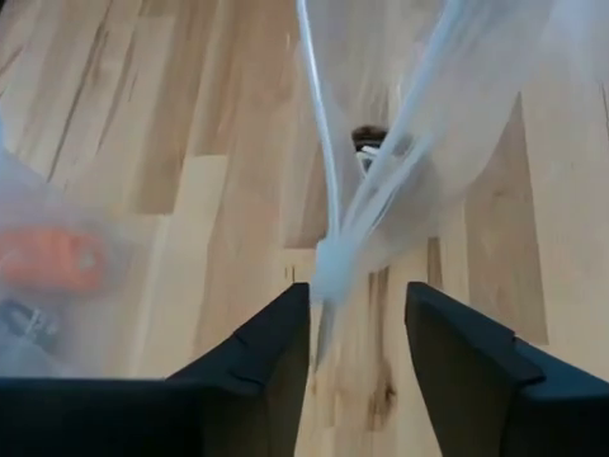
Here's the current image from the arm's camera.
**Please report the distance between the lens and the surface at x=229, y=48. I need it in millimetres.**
~382 mm

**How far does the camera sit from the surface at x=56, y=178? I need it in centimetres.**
~36.4 cm

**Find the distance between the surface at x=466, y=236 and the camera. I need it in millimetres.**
~274 mm

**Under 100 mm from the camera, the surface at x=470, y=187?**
no

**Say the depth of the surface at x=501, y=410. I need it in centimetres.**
~5.8 cm

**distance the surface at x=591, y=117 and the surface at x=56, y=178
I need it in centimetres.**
~43.2 cm

